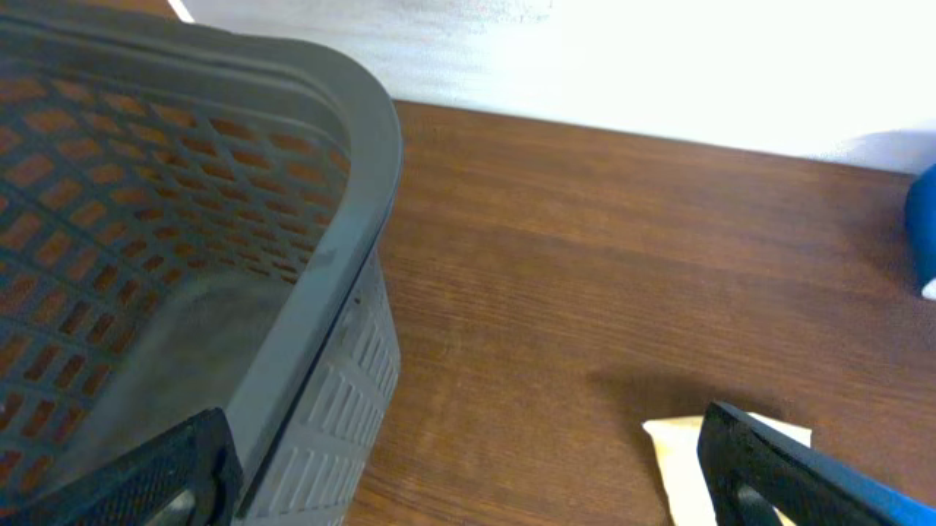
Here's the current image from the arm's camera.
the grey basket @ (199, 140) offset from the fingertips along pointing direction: 21.3 centimeters
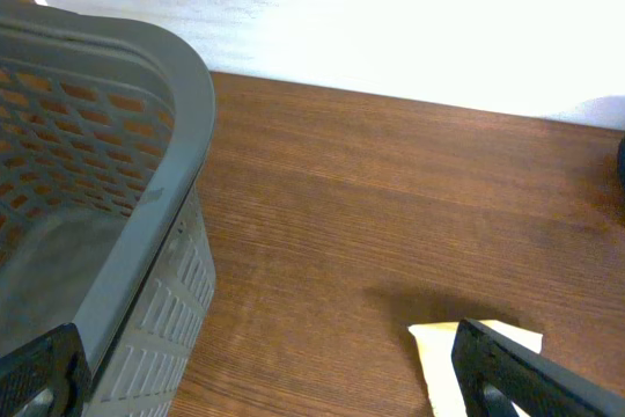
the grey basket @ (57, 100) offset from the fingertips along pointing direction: 20.1 centimeters
